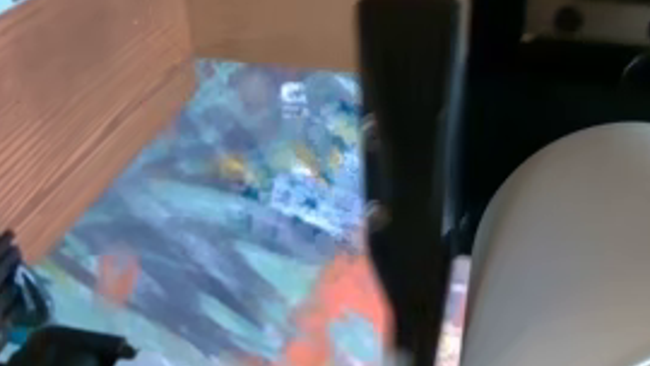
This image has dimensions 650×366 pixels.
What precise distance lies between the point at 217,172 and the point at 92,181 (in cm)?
29.0

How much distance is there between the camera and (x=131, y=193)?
1.104 m

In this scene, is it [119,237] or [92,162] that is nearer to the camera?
[92,162]

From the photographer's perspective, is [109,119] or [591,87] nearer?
[591,87]

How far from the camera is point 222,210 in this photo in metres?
1.075

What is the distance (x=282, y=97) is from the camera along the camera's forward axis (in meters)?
0.965

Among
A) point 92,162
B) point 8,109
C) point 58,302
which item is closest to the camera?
point 8,109

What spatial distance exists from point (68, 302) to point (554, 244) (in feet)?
3.998

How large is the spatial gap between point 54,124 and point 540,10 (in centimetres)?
60.0

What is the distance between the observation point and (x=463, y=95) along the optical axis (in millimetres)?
158

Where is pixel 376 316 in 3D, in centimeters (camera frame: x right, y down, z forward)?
(7.4, 18.6, 108.3)

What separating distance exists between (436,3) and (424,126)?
26 mm

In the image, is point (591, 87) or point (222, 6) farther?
point (222, 6)

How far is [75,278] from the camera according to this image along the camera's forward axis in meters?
1.208

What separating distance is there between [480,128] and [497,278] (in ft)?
0.253

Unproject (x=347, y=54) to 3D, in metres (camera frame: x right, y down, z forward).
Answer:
(0.030, -0.146, 0.911)

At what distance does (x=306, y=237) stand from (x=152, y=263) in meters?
0.243

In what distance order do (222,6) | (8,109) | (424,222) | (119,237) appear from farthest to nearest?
(119,237)
(222,6)
(8,109)
(424,222)

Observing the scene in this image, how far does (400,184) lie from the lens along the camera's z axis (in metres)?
0.136

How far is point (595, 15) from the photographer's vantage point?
16.4 centimetres

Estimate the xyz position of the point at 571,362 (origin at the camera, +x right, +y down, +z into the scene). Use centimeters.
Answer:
(2.5, 1.8, 7.5)

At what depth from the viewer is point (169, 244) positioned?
1129 millimetres

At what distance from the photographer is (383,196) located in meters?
0.136
